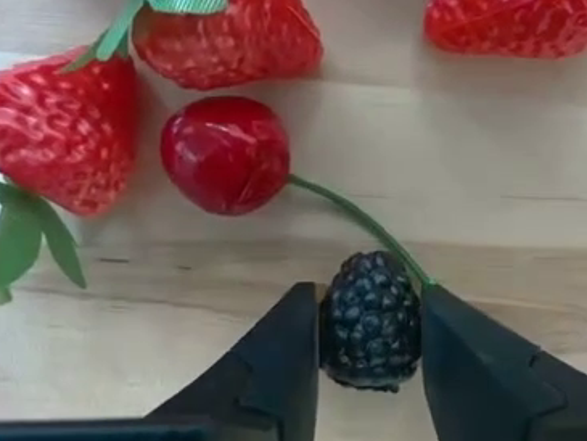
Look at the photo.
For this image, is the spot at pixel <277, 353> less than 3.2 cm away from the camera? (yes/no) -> no
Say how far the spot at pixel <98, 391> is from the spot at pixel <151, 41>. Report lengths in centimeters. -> 8.5
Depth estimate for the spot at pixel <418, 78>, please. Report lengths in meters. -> 0.106
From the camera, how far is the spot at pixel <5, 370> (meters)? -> 0.132
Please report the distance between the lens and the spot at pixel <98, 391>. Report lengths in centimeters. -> 12.9
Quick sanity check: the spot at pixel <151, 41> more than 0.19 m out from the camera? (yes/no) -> no
